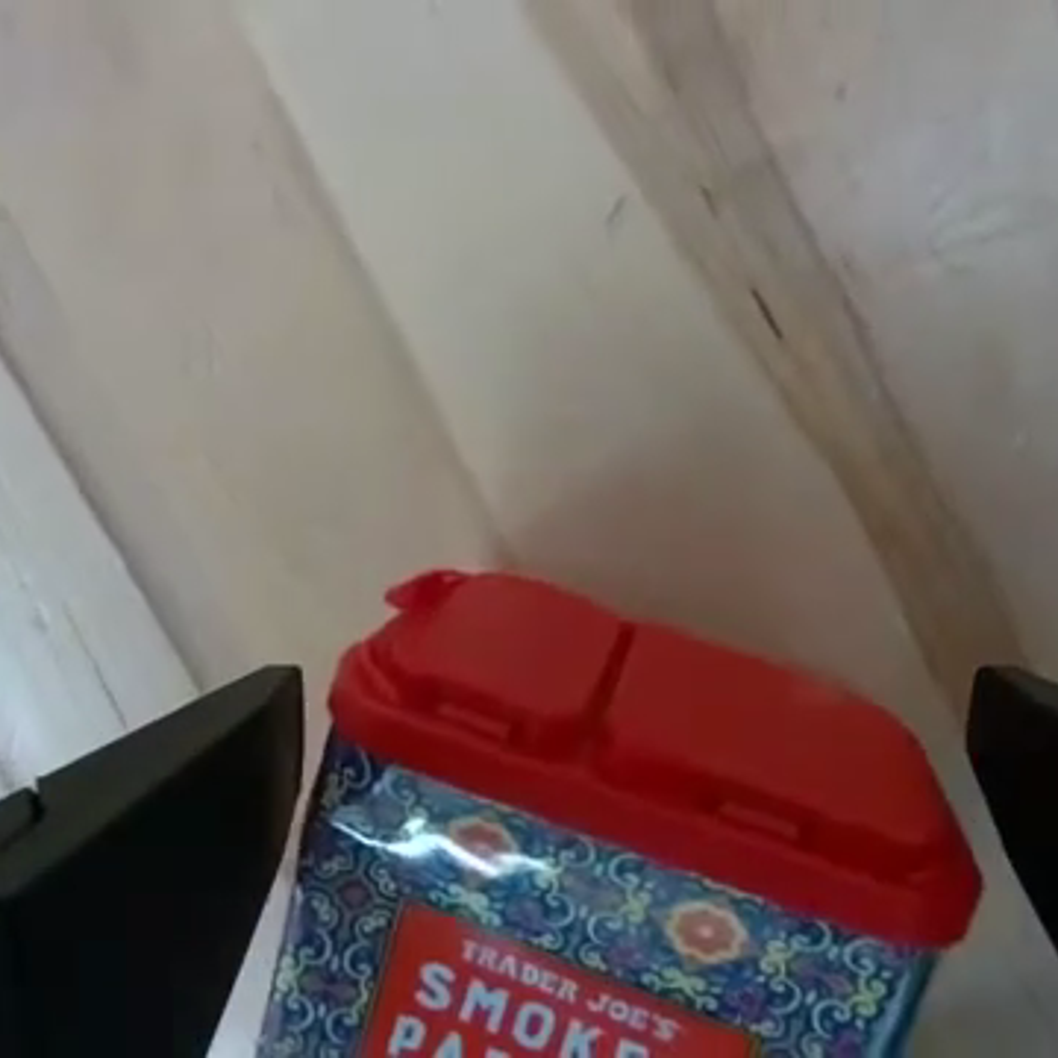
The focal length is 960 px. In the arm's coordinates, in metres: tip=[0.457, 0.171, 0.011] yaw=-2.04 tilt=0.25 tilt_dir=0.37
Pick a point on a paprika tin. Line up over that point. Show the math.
Paprika tin: at (609, 794)
Spot straight below the gripper: (645, 704)
Offset right in the image ≈ 0.000 m
Offset up in the image ≈ 0.001 m
Image right, in the arm's axes = (cos(yaw), sin(yaw)) = (cos(-2.04), sin(-2.04)) = (-0.452, -0.892)
Image up, in the arm's axes = (-sin(yaw), cos(yaw)) = (0.892, -0.452)
Move = offset right * image right + offset up * image up = 0.000 * (-0.452, -0.892) + 0.001 * (0.892, -0.452) = (0.001, 0.000) m
Goal = tip + move = (0.457, 0.171) + (0.001, 0.000) = (0.458, 0.171) m
Distance to move = sqrt(0.001^2 + 0.000^2) = 0.001 m
Already lined up (within 0.02 m)? 0.001 < 0.02, so yes
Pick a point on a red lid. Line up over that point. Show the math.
Red lid: at (639, 706)
Spot straight below the gripper: (645, 704)
Offset right in the image ≈ 0.001 m
Offset up in the image ≈ 0.005 m
Image right, in the arm's axes = (cos(yaw), sin(yaw)) = (cos(-2.04), sin(-2.04)) = (-0.452, -0.892)
Image up, in the arm's axes = (-sin(yaw), cos(yaw)) = (0.892, -0.452)
Move = offset right * image right + offset up * image up = 0.001 * (-0.452, -0.892) + 0.005 * (0.892, -0.452) = (0.004, -0.003) m
Goal = tip + move = (0.457, 0.171) + (0.004, -0.003) = (0.461, 0.168) m
Distance to move = sqrt(0.004^2 + (-0.003)^2) = 0.005 m
Already lined up (within 0.02 m)? 0.005 < 0.02, so yes
